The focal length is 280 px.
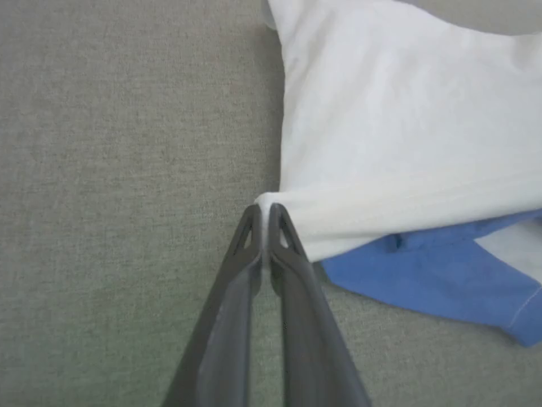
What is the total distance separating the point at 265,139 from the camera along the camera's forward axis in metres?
0.160

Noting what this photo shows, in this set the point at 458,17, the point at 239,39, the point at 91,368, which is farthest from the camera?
the point at 458,17

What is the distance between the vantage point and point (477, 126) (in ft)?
0.571

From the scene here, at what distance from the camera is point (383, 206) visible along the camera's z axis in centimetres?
13.3

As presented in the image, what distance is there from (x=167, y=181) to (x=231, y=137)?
0.144 feet

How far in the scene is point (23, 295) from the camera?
11.1 cm

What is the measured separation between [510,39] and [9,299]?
0.388 metres

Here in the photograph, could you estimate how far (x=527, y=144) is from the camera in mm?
177

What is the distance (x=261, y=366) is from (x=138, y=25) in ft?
0.718

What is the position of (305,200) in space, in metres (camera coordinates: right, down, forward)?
(0.015, -0.001, 0.120)

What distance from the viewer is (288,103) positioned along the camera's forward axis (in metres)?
0.140

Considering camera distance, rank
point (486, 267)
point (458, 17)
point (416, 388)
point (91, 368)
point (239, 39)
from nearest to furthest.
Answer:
point (91, 368) < point (416, 388) < point (486, 267) < point (239, 39) < point (458, 17)

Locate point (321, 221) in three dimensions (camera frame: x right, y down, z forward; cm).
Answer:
(2.2, 0.8, 12.1)

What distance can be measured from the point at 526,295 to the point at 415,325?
69 mm

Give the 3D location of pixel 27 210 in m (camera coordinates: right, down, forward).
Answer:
(-0.115, 0.003, 0.121)

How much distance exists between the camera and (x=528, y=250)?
0.545 ft

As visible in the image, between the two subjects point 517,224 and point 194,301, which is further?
point 517,224

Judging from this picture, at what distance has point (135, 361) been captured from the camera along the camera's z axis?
11.2cm

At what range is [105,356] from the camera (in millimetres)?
110

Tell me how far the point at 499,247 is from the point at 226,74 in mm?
194

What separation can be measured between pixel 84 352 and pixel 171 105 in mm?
130

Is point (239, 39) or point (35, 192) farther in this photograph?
point (239, 39)
